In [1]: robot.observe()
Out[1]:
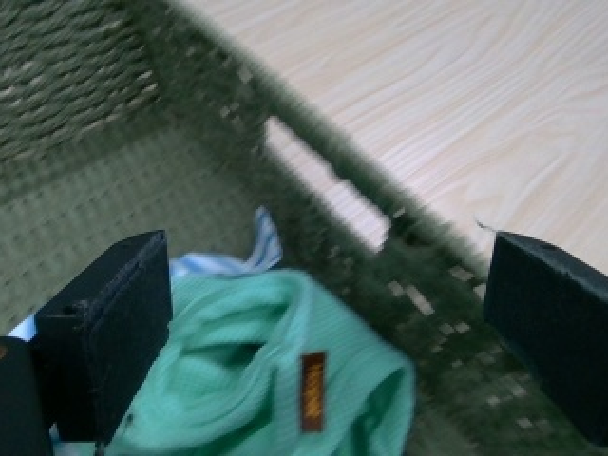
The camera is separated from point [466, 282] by 5.3 in.
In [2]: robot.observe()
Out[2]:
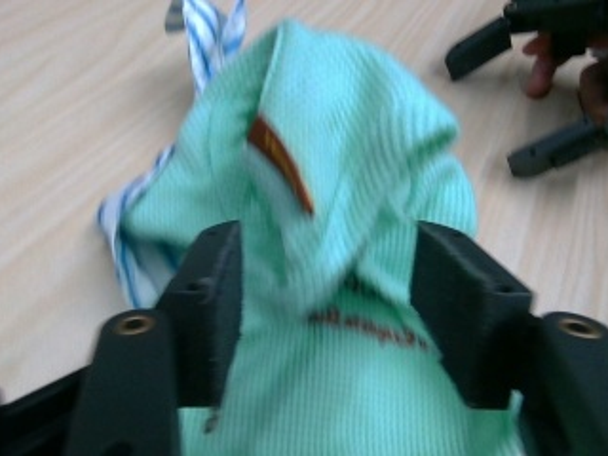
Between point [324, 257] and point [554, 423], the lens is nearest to point [554, 423].
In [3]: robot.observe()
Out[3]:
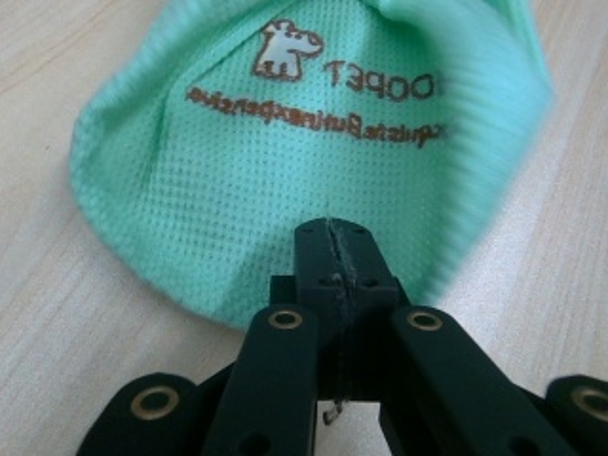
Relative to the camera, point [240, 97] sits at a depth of 4.0 in.
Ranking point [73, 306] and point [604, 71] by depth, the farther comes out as point [604, 71].
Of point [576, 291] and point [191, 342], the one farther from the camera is point [576, 291].
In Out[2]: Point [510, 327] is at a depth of 2.9 in.
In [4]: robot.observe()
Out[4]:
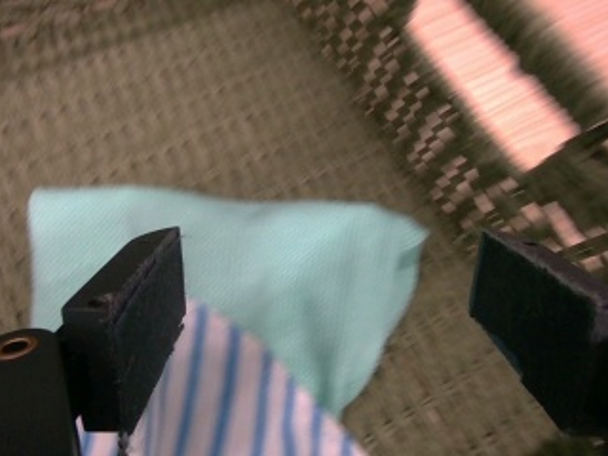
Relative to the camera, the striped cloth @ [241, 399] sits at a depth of 7.2 in.
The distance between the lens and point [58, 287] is 7.6 in.
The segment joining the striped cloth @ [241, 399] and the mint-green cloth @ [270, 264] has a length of 2.5 in.
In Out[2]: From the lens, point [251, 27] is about 10.8 in away.
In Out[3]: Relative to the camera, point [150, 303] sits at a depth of 4.2 in.
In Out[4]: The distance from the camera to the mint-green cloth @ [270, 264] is 8.0 in.
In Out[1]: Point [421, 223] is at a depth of 5.4 in.
